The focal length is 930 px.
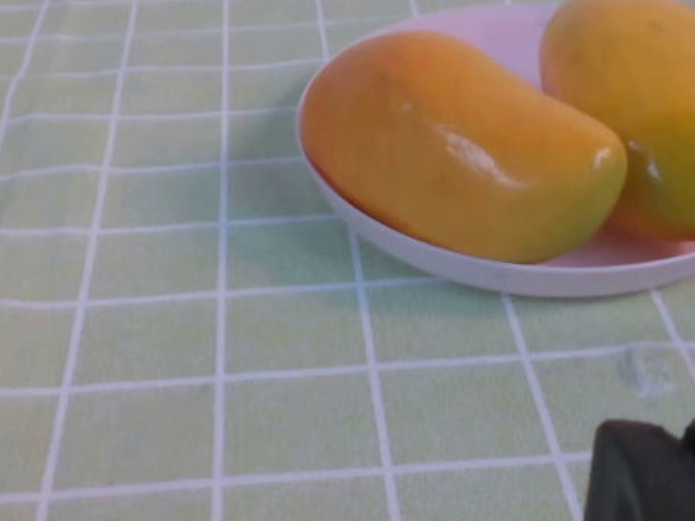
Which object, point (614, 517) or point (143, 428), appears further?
point (143, 428)

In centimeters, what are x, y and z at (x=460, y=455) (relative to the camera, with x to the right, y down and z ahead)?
(3.2, 5.6, 26.4)

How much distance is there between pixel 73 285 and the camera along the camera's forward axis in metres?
0.33

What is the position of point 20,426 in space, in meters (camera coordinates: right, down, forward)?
(-0.099, 0.050, 0.277)

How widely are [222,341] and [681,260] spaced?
14.7cm

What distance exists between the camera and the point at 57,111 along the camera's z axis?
16.48 inches

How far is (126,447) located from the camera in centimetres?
26.9

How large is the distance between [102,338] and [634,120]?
0.611 feet

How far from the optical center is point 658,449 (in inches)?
3.83

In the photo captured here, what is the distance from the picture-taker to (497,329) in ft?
0.99

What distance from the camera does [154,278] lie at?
12.90 inches

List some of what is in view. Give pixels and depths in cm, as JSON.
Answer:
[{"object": "pink plate", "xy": [561, 274], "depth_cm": 29.2}]

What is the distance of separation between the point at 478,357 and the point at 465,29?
19.3cm

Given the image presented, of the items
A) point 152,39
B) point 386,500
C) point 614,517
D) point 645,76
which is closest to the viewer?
point 614,517

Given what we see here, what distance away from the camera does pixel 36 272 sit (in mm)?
332

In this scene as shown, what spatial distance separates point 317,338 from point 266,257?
0.05 meters

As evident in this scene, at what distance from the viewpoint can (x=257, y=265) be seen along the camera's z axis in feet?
1.09

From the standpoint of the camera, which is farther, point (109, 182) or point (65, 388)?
point (109, 182)
